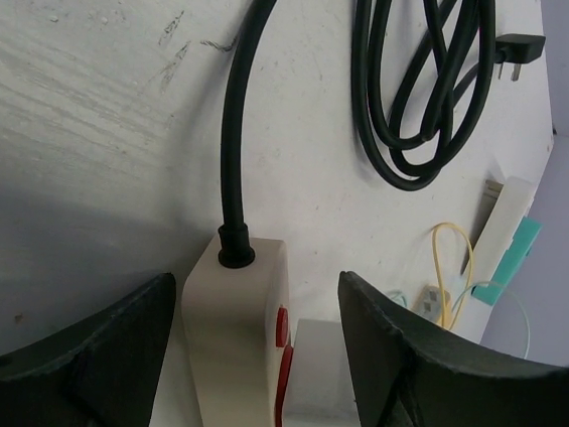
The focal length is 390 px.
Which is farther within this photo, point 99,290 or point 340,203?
point 340,203

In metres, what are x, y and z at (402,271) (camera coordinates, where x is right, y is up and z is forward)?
(0.100, -0.049, 0.334)

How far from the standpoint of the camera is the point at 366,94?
206 mm

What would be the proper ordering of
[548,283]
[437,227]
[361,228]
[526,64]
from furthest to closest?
[548,283] → [526,64] → [437,227] → [361,228]

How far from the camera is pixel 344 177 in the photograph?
0.22m

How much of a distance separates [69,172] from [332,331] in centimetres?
12.4

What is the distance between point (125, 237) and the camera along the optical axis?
13.1 cm

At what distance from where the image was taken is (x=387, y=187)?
268 millimetres

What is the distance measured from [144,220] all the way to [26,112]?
4.9 centimetres

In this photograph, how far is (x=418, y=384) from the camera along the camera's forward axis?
0.07 m

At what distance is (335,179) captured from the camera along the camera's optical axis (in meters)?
0.22

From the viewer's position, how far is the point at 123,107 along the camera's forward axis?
0.12m

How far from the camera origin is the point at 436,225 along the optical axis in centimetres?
36.7

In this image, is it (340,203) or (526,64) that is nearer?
(340,203)

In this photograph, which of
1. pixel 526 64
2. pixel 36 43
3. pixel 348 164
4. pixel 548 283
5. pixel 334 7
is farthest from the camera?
pixel 548 283

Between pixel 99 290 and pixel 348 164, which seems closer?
pixel 99 290

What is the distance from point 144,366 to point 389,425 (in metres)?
0.07

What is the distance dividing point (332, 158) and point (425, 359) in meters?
0.15

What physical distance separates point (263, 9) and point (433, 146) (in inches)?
8.19

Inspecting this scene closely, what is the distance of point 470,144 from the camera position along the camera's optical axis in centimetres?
37.9

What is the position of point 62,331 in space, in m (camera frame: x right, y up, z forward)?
(-0.052, -0.028, 0.091)

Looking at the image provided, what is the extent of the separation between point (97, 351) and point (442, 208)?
0.34 m

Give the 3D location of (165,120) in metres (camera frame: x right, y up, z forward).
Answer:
(-0.040, 0.031, 0.131)
